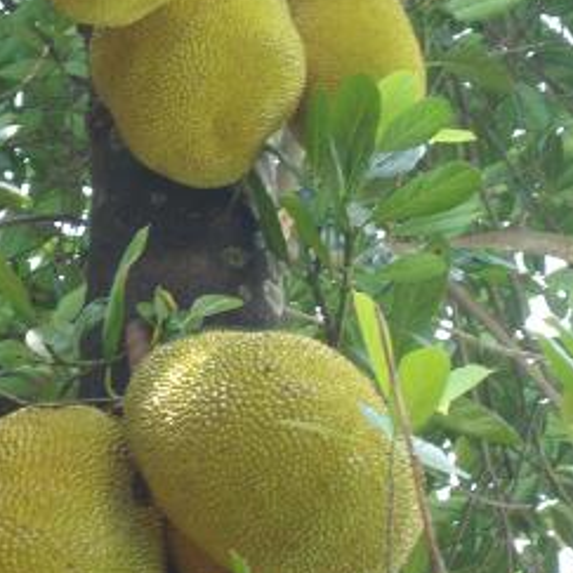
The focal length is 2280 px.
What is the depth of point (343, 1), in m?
2.52
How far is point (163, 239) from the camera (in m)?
2.34
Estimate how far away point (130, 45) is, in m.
2.42
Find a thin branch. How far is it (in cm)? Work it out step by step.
Position in the image: (503, 338)
Opposite edges: (451, 281), (560, 402)
Size in pixels = √((560 - 451)² + (402 - 281)²) = 163 px
True size ≈ 20.2 cm
Distance = focal length × true size / size in pixels = 2280 × 20.2 / 163 = 282.6 cm
